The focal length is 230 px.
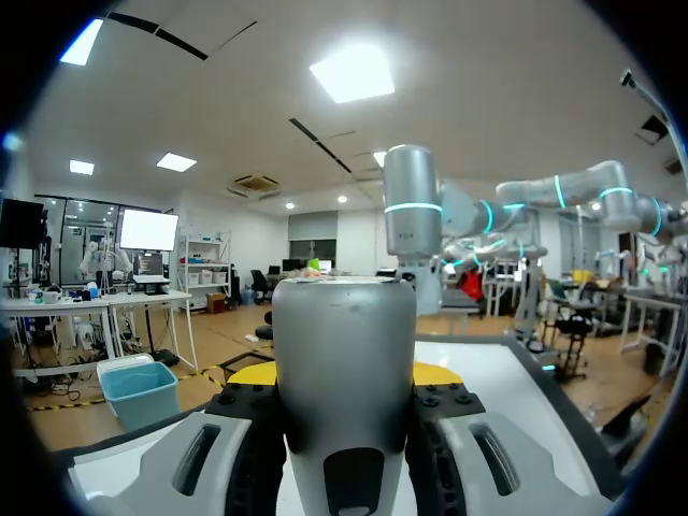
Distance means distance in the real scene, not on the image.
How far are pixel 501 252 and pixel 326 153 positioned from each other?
8.616 ft

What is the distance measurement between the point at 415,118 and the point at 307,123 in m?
1.21

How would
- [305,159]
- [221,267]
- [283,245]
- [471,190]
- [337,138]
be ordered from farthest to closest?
[283,245]
[221,267]
[471,190]
[305,159]
[337,138]

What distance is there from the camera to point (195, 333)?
2.58 m

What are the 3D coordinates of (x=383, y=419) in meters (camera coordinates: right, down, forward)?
(0.012, 0.054, 0.065)

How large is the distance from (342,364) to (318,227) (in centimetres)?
571.2

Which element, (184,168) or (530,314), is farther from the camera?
(184,168)

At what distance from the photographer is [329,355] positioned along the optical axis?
0.212 feet

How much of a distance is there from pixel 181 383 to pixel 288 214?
516.9cm

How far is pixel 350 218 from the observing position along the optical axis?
5.36 meters

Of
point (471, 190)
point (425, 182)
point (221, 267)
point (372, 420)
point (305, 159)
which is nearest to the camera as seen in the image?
point (372, 420)

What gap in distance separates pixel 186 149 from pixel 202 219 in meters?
2.13

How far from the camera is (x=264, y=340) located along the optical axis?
2766 mm

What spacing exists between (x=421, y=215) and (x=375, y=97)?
2121 millimetres

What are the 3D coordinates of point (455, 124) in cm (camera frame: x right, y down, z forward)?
(121.3, -162.3, 203.4)

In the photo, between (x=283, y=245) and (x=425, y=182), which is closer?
(x=425, y=182)

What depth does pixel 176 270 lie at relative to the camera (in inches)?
144.98

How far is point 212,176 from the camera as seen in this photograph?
340.2cm

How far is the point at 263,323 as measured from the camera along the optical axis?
3.62 metres

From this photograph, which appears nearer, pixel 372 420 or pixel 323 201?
pixel 372 420

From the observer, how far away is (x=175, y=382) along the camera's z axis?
90.7 centimetres

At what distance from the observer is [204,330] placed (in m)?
2.77

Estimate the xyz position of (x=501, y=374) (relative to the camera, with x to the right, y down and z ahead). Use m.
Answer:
(0.364, 0.261, 0.409)
